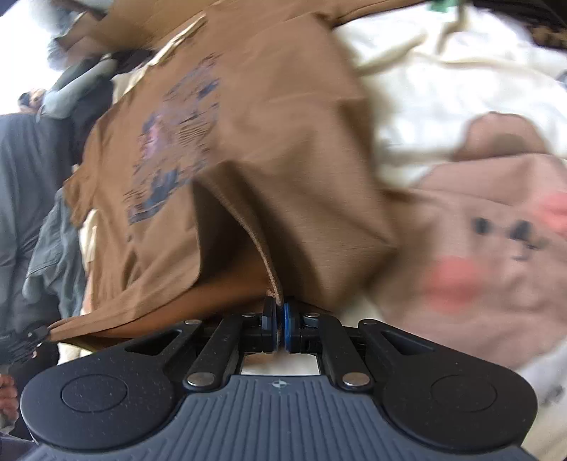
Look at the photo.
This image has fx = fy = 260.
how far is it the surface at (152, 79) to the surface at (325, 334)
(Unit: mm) ~573 mm.
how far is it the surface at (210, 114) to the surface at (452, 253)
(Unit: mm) ~282 mm.
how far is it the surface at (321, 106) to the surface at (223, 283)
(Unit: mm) ~143 mm.
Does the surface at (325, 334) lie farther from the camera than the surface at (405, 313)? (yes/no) No.
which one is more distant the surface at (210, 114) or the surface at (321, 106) The surface at (210, 114).
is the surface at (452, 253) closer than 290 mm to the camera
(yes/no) Yes.
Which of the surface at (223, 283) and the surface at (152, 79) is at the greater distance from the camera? The surface at (152, 79).
